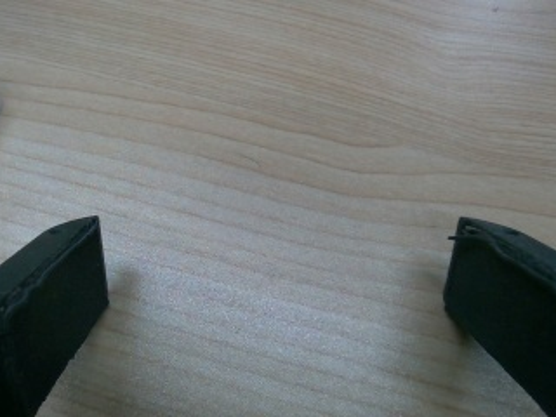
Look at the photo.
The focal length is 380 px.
nearer the camera? the tabletop at (x=291, y=131) or the point at (x=205, y=370) The closer one is the point at (x=205, y=370).
20 centimetres — is the point at (x=435, y=263) closer than that to the camera? (yes/no) Yes
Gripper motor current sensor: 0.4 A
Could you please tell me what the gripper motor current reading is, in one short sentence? The gripper motor current reading is 0.4 A.
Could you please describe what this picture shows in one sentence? The picture shows a light, wood-grained surface with two dark gripper fingers reaching in from the lower left and lower right corners.
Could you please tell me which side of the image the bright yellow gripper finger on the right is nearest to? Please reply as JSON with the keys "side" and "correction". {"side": "right", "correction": "The gripper finger on the right is dark, nearly black, not bright yellow."}
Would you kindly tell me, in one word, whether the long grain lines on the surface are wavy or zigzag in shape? Wavy
